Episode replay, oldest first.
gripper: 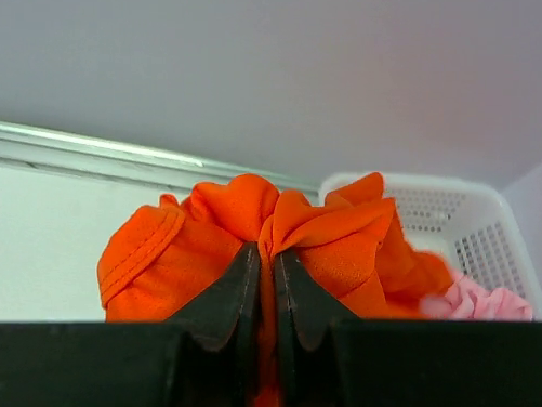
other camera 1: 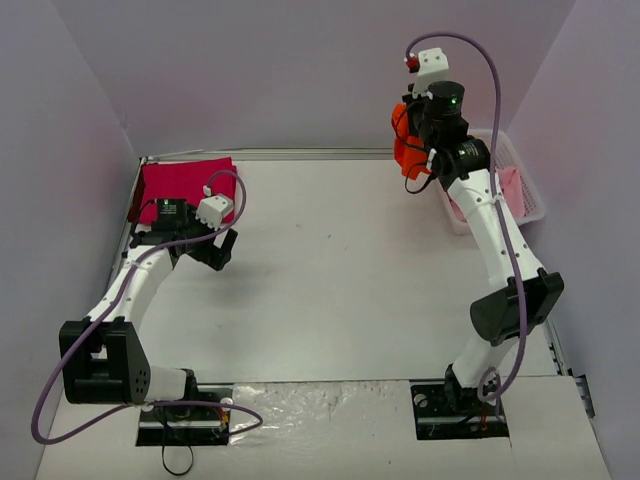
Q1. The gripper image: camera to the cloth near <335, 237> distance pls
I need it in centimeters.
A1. About 13.4 cm.

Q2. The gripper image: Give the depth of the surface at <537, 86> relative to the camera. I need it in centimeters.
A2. About 42.9 cm.

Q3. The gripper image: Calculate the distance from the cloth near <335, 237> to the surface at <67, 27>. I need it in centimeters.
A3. About 38.1 cm.

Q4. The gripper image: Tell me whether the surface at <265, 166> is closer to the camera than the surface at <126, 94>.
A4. No.

